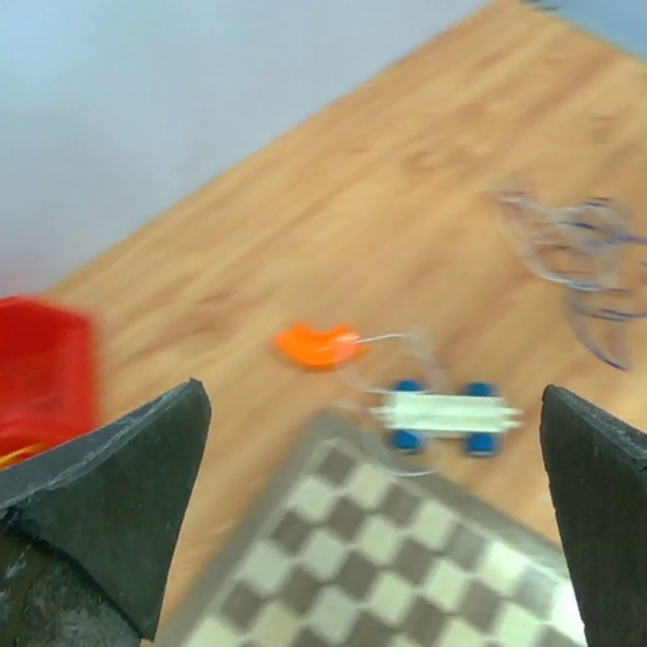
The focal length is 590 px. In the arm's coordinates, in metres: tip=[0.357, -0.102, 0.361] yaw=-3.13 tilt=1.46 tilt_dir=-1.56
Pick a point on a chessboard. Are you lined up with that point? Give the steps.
Chessboard: pixel (371, 560)
Spot straight below the gripper: (387, 592)
Gap right in the picture ≈ -0.012 m
Gap up in the picture ≈ 0.022 m
Picture right, in the arm's axes = (cos(yaw), sin(yaw)) = (cos(-3.13), sin(-3.13)) = (-1.000, -0.012)
Picture up, in the arm's axes = (-sin(yaw), cos(yaw)) = (0.012, -1.000)
Move = gap right · picture right + gap up · picture up = -0.012 · (-1.000, -0.012) + 0.022 · (0.012, -1.000) = (0.012, -0.022) m
Target = tip + move = (0.357, -0.102) + (0.012, -0.022) = (0.369, -0.124) m
Distance to move = √(0.012² + (-0.022)²) = 0.025 m
Lined up (within 0.02 m)? 0.025 ≥ 0.02, so no
